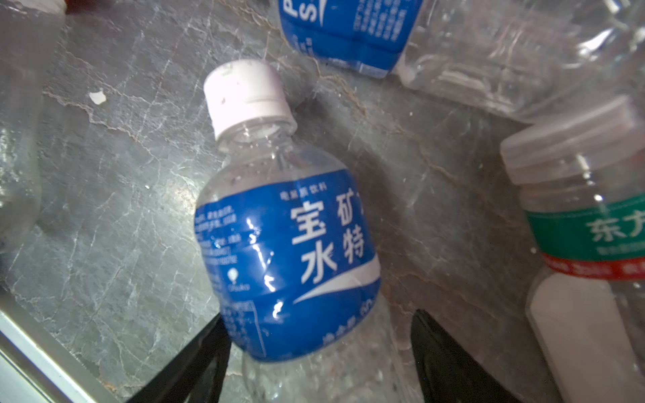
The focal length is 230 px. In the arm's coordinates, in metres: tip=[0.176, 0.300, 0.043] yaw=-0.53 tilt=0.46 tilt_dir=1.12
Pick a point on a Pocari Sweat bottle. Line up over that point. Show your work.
Pocari Sweat bottle: at (283, 232)
Going straight down, the gripper lands at: (318, 291)
Gap right in the picture ≈ -0.008 m
Gap up in the picture ≈ 0.042 m
Picture right, in the arm's axes = (cos(yaw), sin(yaw)) = (cos(-0.53), sin(-0.53)) = (0.863, -0.506)
Picture up, in the arm's axes = (-sin(yaw), cos(yaw)) = (0.506, 0.863)
Move = gap right × picture right + gap up × picture up = -0.008 × (0.863, -0.506) + 0.042 × (0.506, 0.863) = (0.014, 0.040) m
Target = tip + move = (0.176, 0.300) + (0.014, 0.040) = (0.190, 0.340) m
Length of the move = √(0.014² + 0.040²) = 0.042 m
Lined up already (within 0.02 m)? 0.042 ≥ 0.02, so no
